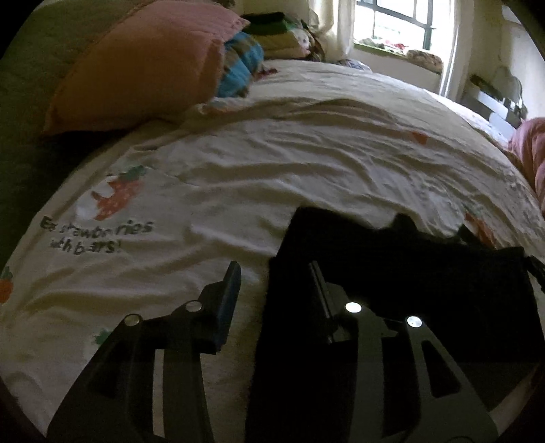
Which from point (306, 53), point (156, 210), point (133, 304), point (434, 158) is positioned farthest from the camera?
point (306, 53)

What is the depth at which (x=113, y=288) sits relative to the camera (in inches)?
6.29

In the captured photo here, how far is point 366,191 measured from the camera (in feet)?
0.841

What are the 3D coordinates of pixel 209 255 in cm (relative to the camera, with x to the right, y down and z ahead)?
(-6.1, 3.7, 19.4)

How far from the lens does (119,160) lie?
293mm

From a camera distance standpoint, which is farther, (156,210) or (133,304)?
(156,210)

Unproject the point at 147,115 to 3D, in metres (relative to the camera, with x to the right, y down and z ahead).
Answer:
(-0.267, -0.216, 0.352)

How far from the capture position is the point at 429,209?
0.245 m

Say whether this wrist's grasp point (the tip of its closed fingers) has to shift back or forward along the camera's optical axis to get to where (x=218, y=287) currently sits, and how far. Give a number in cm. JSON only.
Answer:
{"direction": "back", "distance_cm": 4.3}

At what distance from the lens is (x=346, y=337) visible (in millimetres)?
61

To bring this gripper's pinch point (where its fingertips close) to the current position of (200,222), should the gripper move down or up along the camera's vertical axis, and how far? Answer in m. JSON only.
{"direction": "up", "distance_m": 0.029}

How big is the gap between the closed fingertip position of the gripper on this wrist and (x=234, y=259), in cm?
7.3

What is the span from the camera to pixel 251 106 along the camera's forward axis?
1.233 feet

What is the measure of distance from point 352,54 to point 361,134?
235.3 cm

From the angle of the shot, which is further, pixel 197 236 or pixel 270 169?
pixel 270 169

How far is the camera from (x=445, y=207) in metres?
0.248

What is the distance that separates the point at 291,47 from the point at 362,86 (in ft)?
2.559

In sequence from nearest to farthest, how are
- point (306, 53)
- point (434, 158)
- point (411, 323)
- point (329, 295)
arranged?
point (411, 323)
point (329, 295)
point (434, 158)
point (306, 53)

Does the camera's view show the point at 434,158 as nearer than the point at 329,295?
No

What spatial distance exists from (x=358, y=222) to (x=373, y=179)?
94mm

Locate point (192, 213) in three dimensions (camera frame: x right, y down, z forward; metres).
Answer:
(-0.090, -0.004, 0.228)

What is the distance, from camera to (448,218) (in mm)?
233

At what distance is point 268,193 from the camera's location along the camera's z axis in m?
0.250

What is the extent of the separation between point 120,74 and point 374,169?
52.1 centimetres

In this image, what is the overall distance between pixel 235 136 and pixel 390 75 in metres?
2.630

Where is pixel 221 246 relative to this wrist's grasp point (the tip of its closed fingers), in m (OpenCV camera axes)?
(-0.050, -0.006, 0.070)

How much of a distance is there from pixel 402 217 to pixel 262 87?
618 mm
